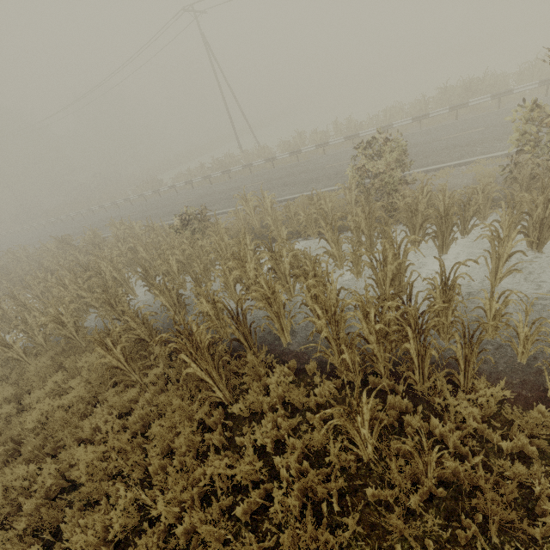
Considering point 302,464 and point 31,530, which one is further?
point 31,530

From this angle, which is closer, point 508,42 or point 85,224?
point 85,224

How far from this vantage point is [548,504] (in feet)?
9.39

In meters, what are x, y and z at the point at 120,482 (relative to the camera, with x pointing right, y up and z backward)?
(-2.73, -3.68, -4.88)

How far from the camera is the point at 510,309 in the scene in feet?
18.0

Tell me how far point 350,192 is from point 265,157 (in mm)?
14214

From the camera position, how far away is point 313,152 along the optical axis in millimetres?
21766

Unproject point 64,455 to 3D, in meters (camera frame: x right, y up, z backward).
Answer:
(-4.10, -3.52, -5.35)

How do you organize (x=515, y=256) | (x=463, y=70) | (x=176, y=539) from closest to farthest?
(x=176, y=539) < (x=515, y=256) < (x=463, y=70)

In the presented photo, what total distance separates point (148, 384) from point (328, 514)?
4.56 m

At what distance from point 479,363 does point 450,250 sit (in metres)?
4.41

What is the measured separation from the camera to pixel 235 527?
12.2 feet

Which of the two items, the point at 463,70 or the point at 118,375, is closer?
the point at 118,375

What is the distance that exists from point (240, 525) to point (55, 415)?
460 centimetres

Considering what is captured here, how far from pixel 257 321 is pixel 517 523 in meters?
5.69

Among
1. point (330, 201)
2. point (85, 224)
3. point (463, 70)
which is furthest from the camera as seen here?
point (463, 70)

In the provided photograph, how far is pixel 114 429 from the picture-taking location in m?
5.43

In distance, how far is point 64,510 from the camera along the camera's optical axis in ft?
15.9

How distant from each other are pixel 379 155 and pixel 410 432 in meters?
8.34

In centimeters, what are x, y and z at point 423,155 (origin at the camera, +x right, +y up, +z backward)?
(685, 554, -1270)

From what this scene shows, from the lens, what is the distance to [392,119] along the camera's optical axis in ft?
60.9

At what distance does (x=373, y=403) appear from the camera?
4359mm
